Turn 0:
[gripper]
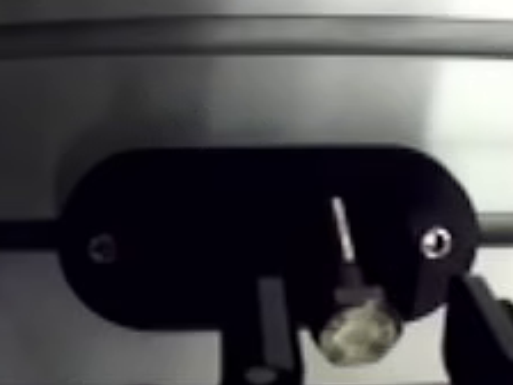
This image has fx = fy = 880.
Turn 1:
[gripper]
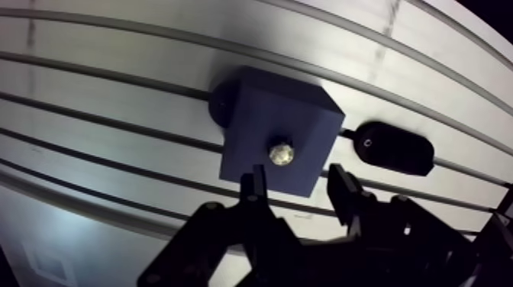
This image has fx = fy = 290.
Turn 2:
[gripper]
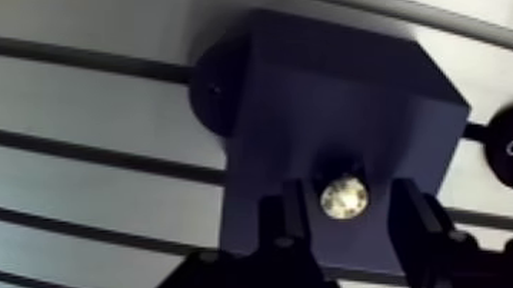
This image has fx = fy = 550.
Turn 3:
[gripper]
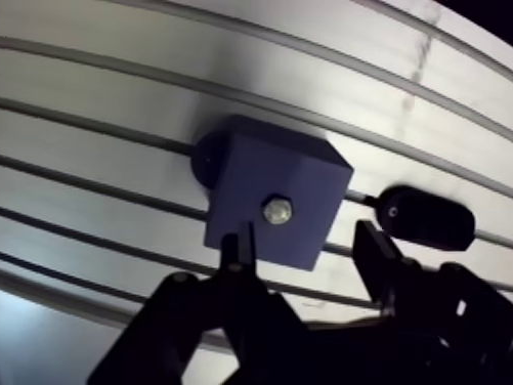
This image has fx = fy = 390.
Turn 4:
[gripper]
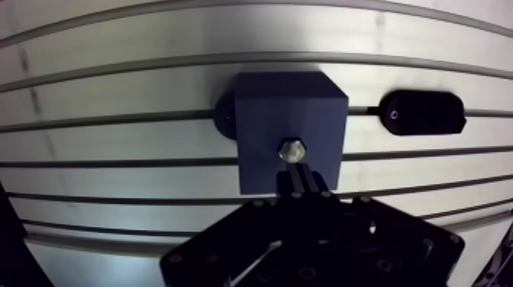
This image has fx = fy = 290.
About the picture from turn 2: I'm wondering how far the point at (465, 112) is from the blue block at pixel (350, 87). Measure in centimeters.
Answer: It comes to 4.1 cm.
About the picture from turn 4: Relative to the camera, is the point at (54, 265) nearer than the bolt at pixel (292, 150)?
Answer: No
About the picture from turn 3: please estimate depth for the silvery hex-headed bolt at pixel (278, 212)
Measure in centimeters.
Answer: Approximately 23.6 cm.
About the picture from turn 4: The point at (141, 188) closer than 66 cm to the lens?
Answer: Yes
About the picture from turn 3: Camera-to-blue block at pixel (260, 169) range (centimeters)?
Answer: Depth: 22.9 cm.
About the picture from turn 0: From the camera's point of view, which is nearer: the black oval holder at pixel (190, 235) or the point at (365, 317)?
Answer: The point at (365, 317) is closest.
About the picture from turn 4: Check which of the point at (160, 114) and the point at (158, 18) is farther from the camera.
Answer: The point at (160, 114) is deeper.
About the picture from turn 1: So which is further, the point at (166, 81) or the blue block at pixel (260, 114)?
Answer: The point at (166, 81) is the farther one.
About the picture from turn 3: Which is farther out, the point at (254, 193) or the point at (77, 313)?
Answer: The point at (77, 313) is the farther one.
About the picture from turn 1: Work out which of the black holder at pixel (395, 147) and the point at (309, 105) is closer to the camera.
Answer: The point at (309, 105) is the nearer one.
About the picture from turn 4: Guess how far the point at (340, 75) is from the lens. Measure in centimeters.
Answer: 24.4 cm or so.
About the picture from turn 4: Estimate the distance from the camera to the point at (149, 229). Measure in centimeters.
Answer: 33.0 cm or so.
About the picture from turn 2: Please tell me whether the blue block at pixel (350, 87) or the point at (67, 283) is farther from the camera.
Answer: The point at (67, 283) is the farther one.
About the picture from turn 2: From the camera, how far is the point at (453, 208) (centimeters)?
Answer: The depth is 28.5 cm.
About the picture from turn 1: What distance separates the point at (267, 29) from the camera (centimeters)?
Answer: About 23.5 cm.
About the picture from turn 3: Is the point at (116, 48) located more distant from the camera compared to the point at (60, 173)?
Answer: No
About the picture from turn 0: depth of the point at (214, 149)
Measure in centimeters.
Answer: Depth: 21.3 cm.
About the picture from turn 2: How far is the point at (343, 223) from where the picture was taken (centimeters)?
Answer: Estimated at 19.4 cm.
